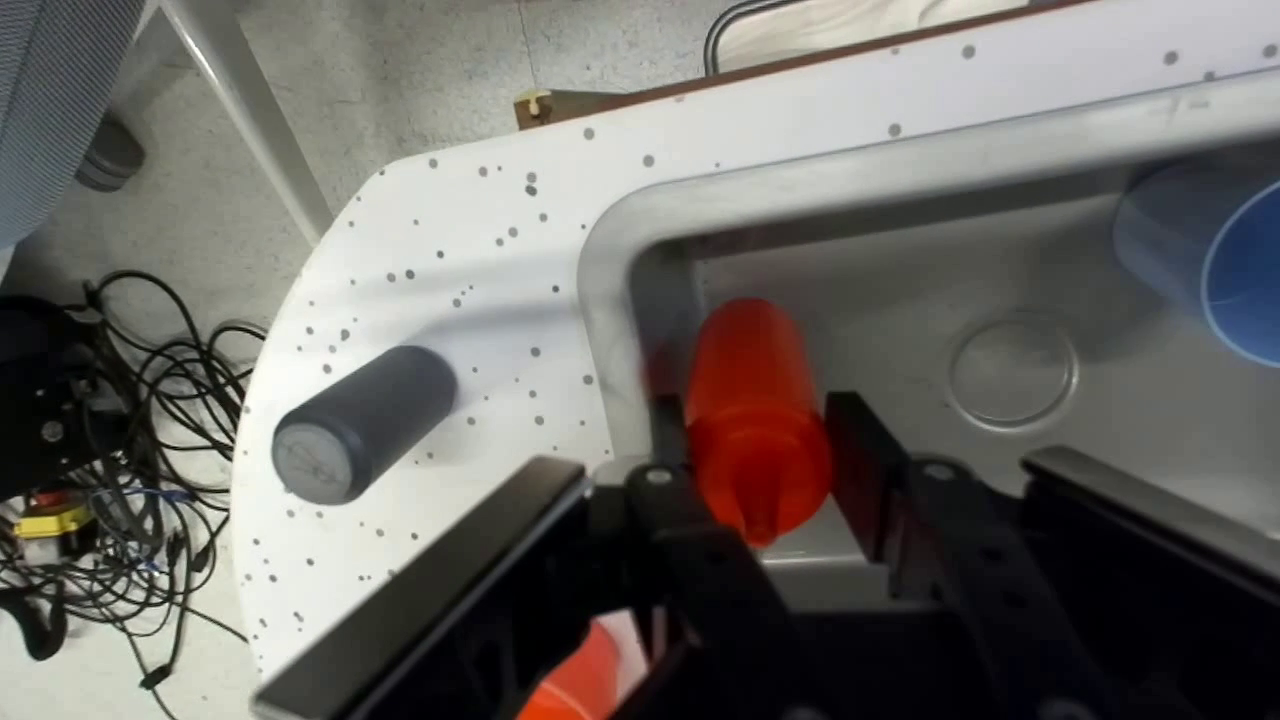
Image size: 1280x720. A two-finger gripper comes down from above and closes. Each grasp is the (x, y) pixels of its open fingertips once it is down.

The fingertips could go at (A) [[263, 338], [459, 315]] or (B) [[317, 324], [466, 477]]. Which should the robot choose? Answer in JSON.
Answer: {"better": "B", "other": "slips"}

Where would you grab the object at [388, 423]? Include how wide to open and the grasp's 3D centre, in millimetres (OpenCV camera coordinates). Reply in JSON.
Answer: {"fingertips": [[323, 343], [433, 483]], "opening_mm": 50, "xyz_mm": [-74, 15, 209]}

